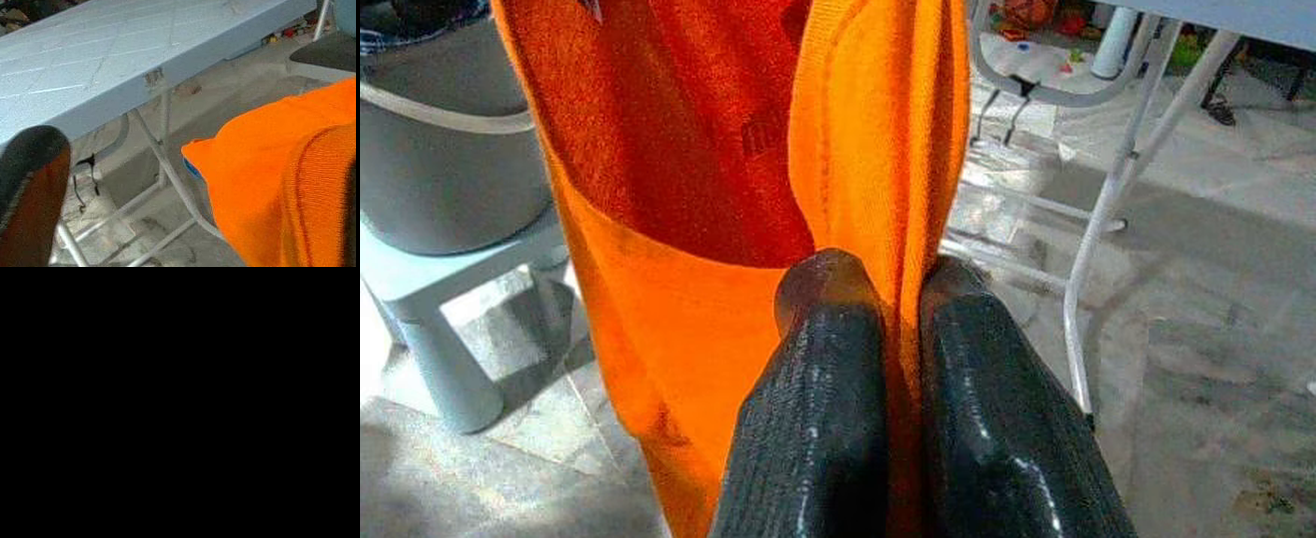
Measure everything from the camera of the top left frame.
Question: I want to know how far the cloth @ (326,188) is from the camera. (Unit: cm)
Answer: 8.0 centimeters

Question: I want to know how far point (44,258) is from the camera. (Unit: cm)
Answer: 8.2 centimeters

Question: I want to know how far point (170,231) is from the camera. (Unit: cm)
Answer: 118.4 centimeters

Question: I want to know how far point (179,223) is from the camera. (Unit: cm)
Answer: 120.6 centimeters

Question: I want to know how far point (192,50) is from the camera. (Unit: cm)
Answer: 55.7 centimeters

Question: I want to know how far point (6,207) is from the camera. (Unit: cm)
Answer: 6.5 centimeters

